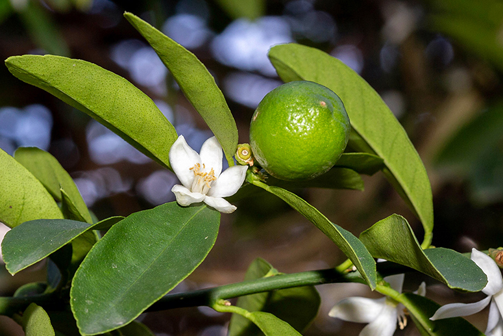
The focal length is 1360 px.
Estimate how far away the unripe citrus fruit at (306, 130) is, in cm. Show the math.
Edges: (249, 129), (350, 129)
Real size ≈ 2.8 cm
Apparent size = 350 - 249 = 101 px
Distance = focal length × real size / apparent size = 1360 × 2.8 / 101 = 37.7 cm
